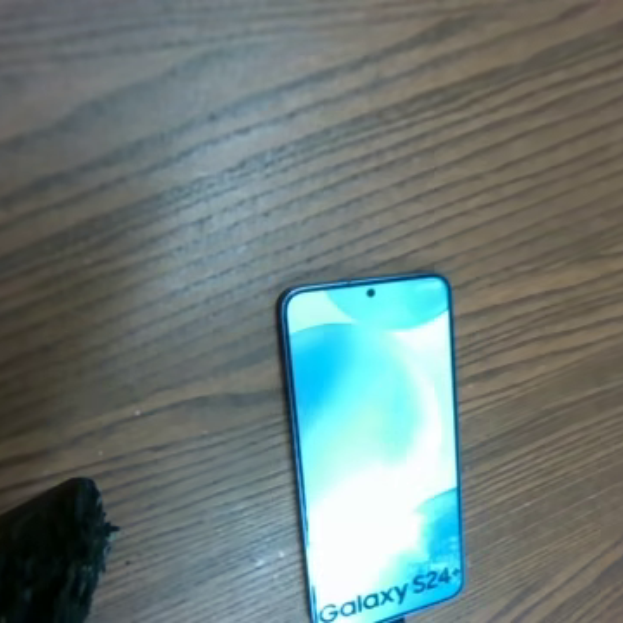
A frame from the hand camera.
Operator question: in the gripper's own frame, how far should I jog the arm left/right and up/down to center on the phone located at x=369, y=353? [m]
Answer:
Left by 0.004 meters, down by 0.047 meters.
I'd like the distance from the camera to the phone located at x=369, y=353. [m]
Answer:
0.236 meters.
